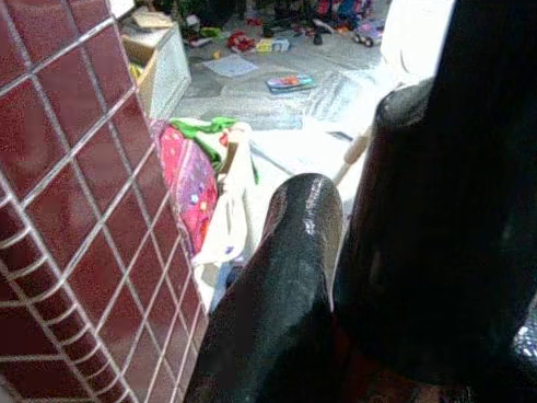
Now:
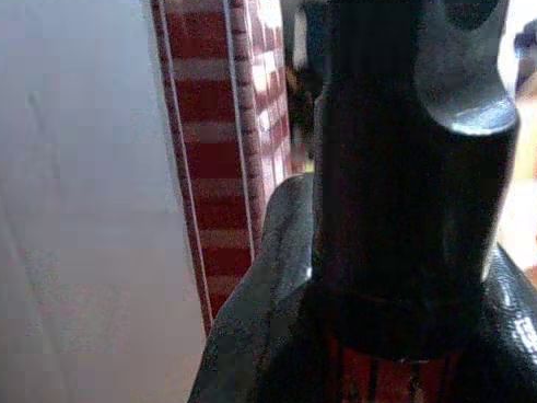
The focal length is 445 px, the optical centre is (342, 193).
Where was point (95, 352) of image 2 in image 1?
out of view
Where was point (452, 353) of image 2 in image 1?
on the gripper
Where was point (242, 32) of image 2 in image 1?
out of view
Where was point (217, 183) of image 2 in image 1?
out of view
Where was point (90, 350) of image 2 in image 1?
out of view
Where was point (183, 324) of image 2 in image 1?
out of view
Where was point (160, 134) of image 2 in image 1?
out of view
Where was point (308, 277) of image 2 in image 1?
on the gripper
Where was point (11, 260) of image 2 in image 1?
out of view
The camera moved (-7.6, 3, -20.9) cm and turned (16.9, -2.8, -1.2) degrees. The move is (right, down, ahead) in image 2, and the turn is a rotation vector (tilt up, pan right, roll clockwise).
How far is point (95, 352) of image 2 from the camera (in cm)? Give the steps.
Same point in image 1: out of view, so can't triangulate
Estimated depth ~ 48.1 cm
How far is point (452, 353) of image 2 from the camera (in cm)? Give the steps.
Same point in image 1: it moves with the camera, so can't triangulate
Estimated depth ~ 6.0 cm
